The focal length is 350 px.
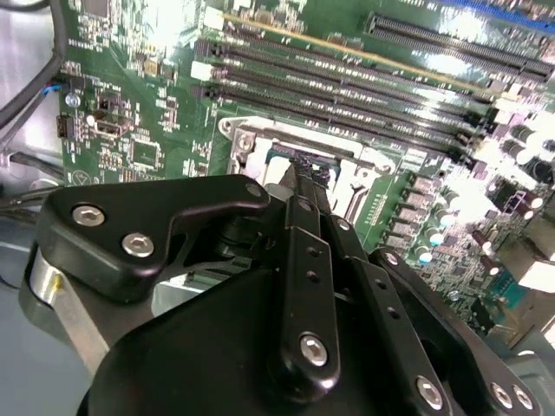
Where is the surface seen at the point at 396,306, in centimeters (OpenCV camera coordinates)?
(3.0, 2.5, 8.6)

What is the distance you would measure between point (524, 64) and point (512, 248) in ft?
0.36

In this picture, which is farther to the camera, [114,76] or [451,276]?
[451,276]

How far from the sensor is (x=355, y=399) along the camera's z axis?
6.5cm

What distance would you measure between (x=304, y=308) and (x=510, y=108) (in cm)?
15.8

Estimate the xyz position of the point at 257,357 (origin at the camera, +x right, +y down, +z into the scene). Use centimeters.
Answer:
(-0.3, 2.9, 6.5)

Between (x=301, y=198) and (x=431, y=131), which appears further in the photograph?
(x=431, y=131)

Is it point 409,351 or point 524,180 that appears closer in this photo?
point 409,351

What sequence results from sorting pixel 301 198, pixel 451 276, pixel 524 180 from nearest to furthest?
1. pixel 301 198
2. pixel 524 180
3. pixel 451 276

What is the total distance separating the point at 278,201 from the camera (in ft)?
0.40

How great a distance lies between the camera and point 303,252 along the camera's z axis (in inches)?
3.53

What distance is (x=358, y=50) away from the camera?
6.66 inches

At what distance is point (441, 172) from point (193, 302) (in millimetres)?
174

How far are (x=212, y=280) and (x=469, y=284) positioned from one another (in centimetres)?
17.7

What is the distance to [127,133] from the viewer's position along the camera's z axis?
7.85 inches

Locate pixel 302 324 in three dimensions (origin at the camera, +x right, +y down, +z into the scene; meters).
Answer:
(0.005, 0.023, 0.066)

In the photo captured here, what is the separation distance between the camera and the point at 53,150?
0.736ft

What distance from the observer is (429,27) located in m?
0.16

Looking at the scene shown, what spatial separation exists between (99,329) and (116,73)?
6.35 inches

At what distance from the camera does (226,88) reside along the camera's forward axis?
0.18 m

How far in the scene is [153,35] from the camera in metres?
0.17

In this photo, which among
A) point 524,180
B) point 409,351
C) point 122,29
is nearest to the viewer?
point 409,351

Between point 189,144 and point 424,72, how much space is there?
0.13m
